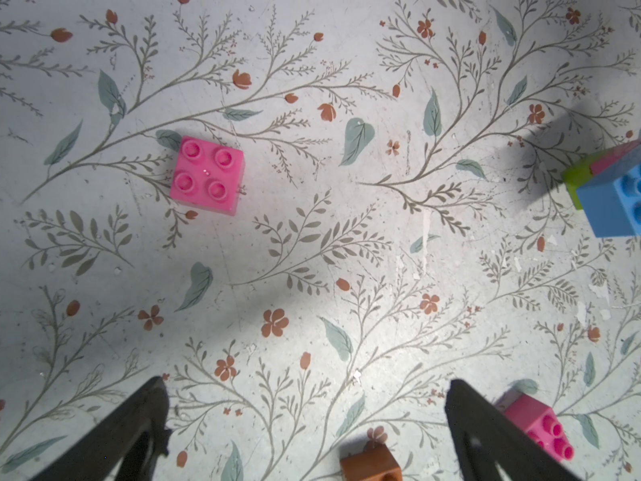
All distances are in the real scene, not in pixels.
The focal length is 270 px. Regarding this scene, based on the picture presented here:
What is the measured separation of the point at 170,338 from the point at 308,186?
0.115 metres

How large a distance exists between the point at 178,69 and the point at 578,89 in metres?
0.301

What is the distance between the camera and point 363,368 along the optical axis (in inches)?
6.81

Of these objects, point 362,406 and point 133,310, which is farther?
point 362,406

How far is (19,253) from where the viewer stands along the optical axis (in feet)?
0.448

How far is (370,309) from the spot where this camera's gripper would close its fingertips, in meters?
0.088

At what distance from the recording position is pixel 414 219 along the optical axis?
186mm

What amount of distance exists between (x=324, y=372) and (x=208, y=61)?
0.192 m

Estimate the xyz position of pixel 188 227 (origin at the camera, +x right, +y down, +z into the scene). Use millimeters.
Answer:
(-76, -7, 155)

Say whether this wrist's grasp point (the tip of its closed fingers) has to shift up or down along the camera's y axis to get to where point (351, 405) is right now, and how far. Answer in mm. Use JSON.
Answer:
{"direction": "down", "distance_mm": 46}

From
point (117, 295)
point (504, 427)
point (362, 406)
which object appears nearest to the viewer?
point (504, 427)

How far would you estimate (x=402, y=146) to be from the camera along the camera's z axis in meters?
0.187

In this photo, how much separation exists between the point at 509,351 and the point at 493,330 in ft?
0.065

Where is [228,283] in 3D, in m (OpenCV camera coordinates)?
(-0.054, 0.024, 0.158)

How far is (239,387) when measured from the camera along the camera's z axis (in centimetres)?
15.6

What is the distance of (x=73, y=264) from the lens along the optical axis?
14.2 cm

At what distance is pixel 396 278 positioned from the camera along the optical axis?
0.181 metres

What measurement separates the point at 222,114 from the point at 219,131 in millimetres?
11

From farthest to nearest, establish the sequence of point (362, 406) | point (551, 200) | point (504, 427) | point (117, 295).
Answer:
point (551, 200)
point (362, 406)
point (117, 295)
point (504, 427)

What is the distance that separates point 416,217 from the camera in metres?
0.186

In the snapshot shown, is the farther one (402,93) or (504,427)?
(402,93)

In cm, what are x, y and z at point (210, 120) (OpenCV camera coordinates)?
(-6.6, -6.7, 16.1)

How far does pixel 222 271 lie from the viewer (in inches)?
6.21

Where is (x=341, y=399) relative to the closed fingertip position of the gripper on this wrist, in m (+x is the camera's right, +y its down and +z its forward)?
(0.015, 0.042, 0.074)

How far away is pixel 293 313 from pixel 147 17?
185 mm

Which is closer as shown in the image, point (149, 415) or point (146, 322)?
point (149, 415)

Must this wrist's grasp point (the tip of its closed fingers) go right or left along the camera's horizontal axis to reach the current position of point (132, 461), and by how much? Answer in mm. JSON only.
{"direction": "left", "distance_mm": 54}
